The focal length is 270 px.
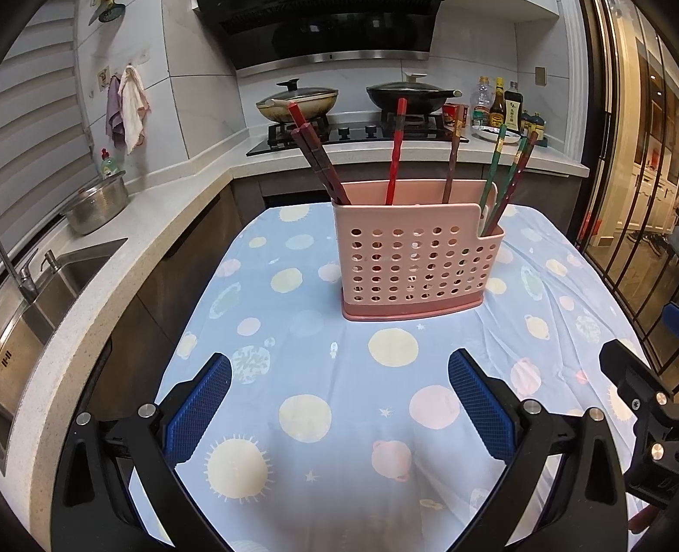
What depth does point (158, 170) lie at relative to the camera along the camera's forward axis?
28.30 inches

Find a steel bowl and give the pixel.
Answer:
(96, 203)

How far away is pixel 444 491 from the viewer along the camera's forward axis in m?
0.156

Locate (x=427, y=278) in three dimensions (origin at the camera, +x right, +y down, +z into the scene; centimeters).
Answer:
(9.4, 0.2, 27.6)

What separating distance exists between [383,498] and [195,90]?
1.117m

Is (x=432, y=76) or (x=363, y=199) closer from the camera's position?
(x=363, y=199)

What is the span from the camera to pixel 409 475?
174 mm

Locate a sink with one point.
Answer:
[42,291]

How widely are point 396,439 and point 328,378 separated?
3.65 inches

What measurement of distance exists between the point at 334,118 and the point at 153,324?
1.159 metres

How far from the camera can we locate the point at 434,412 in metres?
0.217

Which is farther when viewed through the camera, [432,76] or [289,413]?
[432,76]

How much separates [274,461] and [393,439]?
10.9 cm

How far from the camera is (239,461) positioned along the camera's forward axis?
18.9cm

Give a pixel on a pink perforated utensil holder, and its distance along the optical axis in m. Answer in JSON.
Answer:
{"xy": [412, 265], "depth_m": 0.266}

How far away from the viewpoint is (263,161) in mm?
721

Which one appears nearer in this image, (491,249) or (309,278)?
(491,249)

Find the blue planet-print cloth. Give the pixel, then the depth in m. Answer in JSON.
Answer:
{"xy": [319, 383], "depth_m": 0.254}

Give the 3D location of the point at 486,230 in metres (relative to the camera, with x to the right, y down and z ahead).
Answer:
(0.170, -0.053, 0.273)

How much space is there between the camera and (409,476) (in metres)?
0.173

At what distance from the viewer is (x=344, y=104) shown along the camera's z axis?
1091 millimetres
